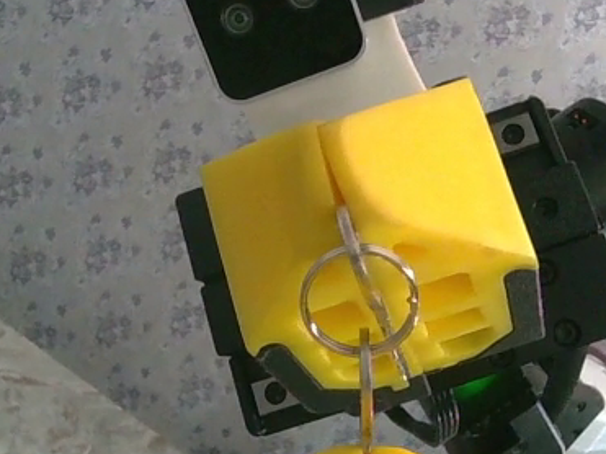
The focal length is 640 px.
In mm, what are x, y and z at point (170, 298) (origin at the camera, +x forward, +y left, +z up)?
(723, 145, -79)

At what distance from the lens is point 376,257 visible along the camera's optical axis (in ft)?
0.29

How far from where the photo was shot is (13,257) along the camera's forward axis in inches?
28.85

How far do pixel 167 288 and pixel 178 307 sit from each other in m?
0.03

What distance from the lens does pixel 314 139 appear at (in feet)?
0.28

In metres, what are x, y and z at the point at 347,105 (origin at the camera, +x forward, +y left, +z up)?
(0.173, -0.012, 0.033)

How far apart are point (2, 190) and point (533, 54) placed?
22.63 inches

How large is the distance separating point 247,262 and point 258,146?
18 mm

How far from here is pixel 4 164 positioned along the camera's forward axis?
0.71 metres

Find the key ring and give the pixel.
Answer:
[360, 296]

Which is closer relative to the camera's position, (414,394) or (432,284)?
(432,284)

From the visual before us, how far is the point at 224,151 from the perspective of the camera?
26.81 inches

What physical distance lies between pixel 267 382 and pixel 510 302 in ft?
0.26

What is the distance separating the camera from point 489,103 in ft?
2.09

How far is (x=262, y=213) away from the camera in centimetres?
9.6

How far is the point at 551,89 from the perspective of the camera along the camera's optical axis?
62.8cm

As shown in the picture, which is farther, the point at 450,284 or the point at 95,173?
the point at 95,173

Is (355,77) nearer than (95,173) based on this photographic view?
Yes
